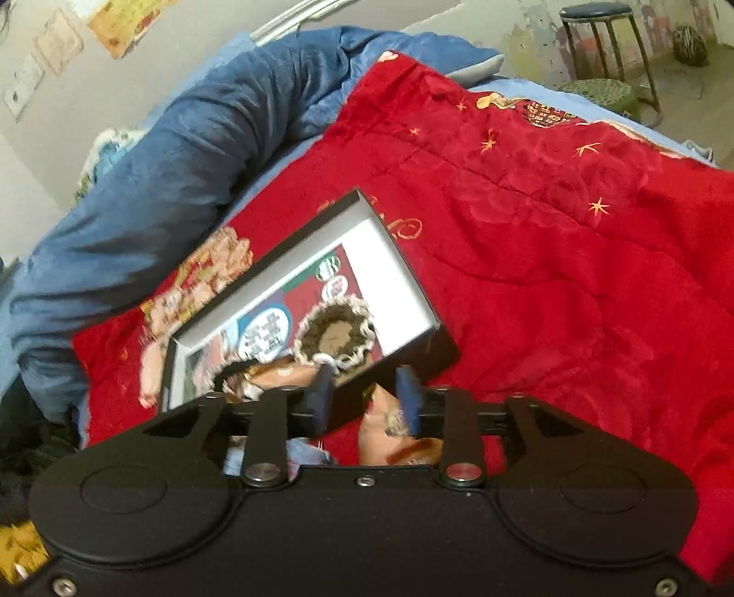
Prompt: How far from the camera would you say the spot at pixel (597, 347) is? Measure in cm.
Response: ~15.4 cm.

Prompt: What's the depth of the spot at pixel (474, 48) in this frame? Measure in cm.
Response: ~52.2 cm.

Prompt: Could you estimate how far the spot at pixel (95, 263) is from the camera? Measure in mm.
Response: ~582 mm.

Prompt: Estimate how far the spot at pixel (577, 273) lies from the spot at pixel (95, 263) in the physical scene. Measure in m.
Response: ~0.835 m.

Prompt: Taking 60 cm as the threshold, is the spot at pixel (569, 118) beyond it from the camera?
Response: Nope.

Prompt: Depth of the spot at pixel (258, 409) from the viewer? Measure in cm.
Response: ~8.3 cm.

